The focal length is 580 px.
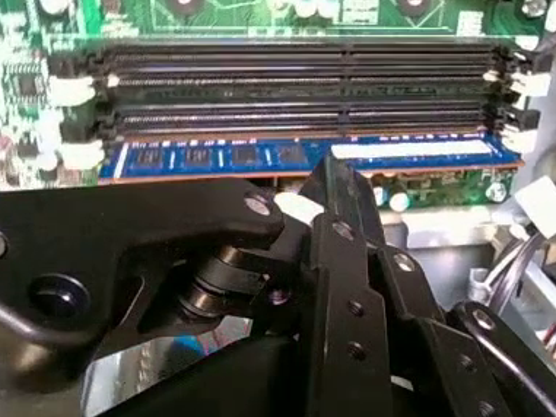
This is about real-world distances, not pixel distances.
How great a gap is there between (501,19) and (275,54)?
0.080 m

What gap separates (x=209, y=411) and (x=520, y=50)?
0.553ft

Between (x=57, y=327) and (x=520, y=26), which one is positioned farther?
(x=520, y=26)

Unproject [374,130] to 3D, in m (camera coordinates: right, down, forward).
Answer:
(0.034, -0.028, 0.204)

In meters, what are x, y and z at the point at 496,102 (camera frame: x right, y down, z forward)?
(0.078, -0.038, 0.201)

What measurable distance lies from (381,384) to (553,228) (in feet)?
0.509

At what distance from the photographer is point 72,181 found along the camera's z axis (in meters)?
0.206

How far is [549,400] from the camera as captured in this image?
98 mm

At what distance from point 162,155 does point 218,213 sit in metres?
0.085

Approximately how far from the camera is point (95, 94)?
0.181 meters

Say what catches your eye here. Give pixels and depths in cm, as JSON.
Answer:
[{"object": "ram", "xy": [228, 155], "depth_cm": 18.8}]

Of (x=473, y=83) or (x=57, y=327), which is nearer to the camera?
(x=57, y=327)

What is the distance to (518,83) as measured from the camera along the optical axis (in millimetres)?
192

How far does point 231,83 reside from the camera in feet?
0.629

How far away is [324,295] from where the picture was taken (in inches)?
3.67

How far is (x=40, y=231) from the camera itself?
0.257ft

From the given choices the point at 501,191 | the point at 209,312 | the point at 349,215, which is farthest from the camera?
the point at 501,191

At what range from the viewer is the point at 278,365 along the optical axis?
8.3cm
